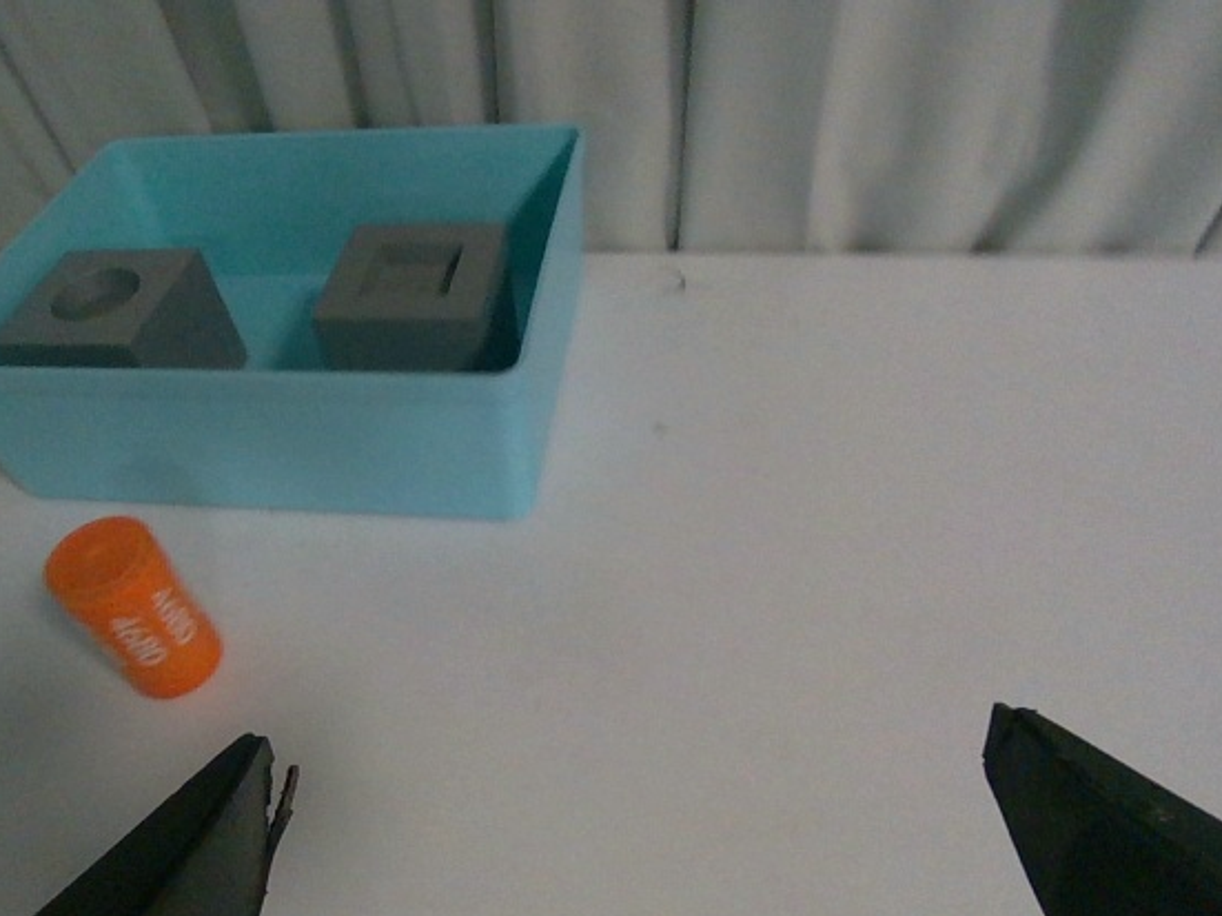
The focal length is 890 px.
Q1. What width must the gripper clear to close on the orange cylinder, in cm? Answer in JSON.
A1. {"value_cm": 4.0}

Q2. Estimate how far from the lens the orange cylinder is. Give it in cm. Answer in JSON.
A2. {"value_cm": 35.2}

